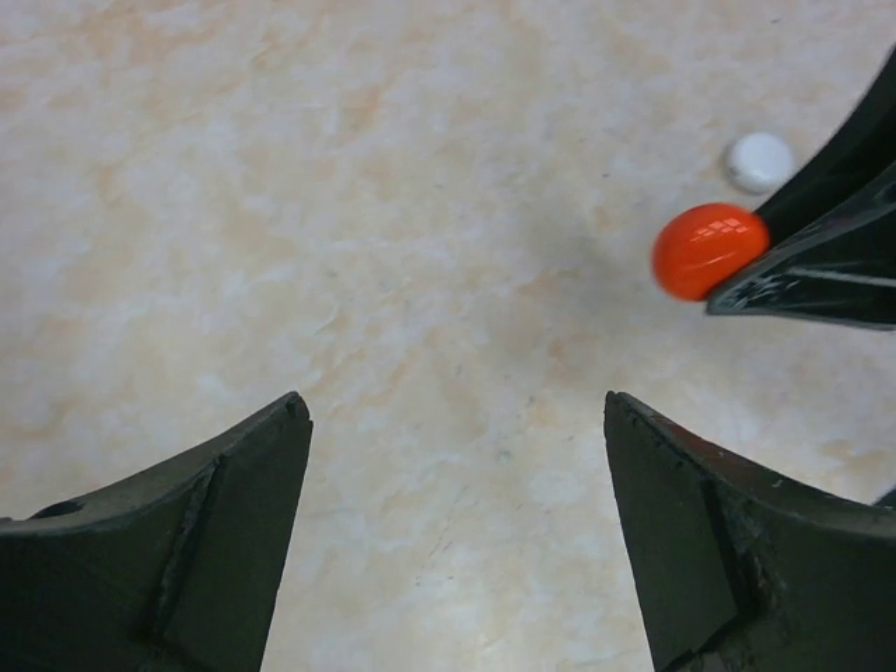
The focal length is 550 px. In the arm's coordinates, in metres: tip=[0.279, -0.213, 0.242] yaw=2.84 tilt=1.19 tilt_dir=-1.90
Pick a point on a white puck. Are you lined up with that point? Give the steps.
White puck: at (760, 157)
Spot straight below the gripper: (443, 472)
Offset right in the picture ≈ 0.247 m
Offset up in the picture ≈ 0.239 m
Picture right, in the arm's axes = (cos(yaw), sin(yaw)) = (cos(2.84), sin(2.84)) = (-0.955, 0.297)
Picture up, in the arm's axes = (-sin(yaw), cos(yaw)) = (-0.297, -0.955)
Move = offset right · picture right + offset up · picture up = 0.247 · (-0.955, 0.297) + 0.239 · (-0.297, -0.955) = (-0.307, -0.155) m
New position = tip + move = (0.279, -0.213) + (-0.307, -0.155) = (-0.028, -0.368) m
Length of the move = √((-0.307)² + (-0.155)²) = 0.344 m
Lined up (within 0.02 m)? 0.344 ≥ 0.02, so no
